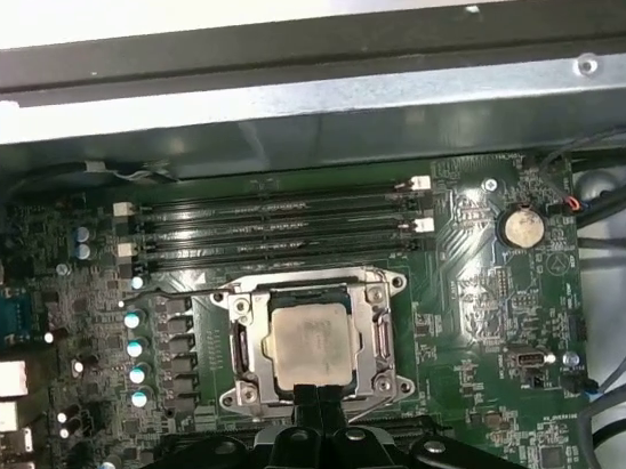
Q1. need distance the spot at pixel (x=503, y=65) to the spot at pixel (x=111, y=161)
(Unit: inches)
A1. Roughly 6.4 inches.

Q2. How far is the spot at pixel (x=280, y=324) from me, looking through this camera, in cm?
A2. Roughly 23.1 centimeters.

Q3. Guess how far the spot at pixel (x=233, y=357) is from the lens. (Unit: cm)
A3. Roughly 23.0 centimeters.

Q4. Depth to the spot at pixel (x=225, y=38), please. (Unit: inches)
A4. Roughly 3.4 inches.

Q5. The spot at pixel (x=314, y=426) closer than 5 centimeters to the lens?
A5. No.

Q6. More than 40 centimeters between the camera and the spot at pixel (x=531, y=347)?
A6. No.

